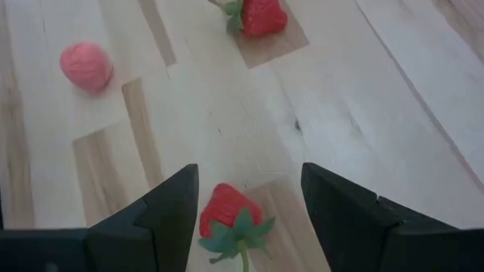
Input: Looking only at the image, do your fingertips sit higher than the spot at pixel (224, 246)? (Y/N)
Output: Y
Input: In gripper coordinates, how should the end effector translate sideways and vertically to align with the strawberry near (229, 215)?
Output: 9 mm to the left, 28 mm down
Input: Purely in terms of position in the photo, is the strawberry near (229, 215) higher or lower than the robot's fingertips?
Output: lower
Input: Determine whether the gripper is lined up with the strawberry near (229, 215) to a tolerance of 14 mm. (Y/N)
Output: N
